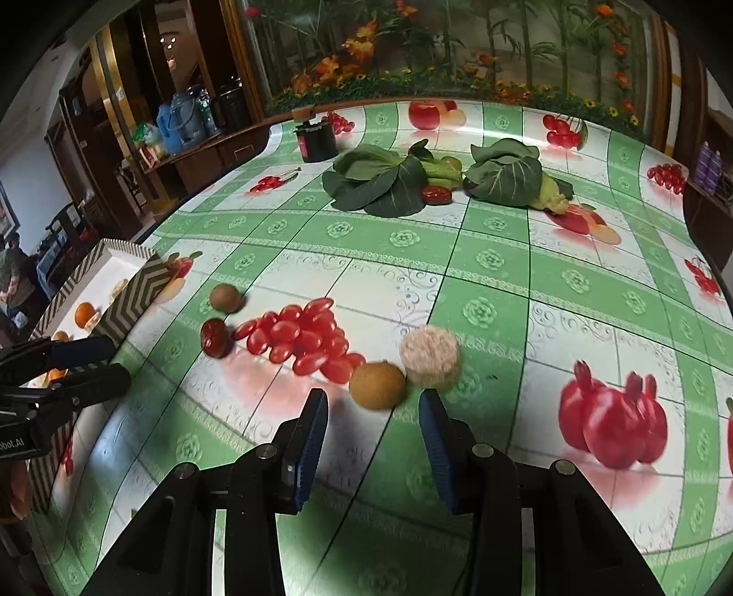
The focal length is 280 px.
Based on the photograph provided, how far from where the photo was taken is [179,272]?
24.1cm

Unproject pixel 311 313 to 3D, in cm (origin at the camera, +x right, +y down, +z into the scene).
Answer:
(-3.6, -0.8, 17.6)

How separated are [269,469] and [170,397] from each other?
5.28 inches

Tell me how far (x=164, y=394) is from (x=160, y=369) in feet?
0.081

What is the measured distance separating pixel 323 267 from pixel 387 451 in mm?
137

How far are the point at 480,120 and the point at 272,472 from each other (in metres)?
0.454

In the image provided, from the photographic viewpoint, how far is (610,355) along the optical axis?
12.5cm

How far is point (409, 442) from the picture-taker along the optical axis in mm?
120

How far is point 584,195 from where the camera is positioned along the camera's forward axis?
239mm

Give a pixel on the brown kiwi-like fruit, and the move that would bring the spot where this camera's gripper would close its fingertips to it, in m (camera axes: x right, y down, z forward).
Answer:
(377,384), offset (0.003, -0.011, -0.009)

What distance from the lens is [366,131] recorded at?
1.280 ft

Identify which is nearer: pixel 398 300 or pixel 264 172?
pixel 398 300

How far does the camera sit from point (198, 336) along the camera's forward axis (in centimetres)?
18.1

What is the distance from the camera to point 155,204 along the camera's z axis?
160.0 cm

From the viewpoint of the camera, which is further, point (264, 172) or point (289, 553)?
point (264, 172)

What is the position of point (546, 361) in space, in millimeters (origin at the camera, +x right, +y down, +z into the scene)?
(97, 19, 132)

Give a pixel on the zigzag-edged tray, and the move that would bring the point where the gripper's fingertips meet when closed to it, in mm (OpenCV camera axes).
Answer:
[133,294], offset (-223, -67, 68)

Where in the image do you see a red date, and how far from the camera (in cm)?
(214,338), 15.8 cm

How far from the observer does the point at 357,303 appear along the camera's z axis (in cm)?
17.5

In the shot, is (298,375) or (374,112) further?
(374,112)
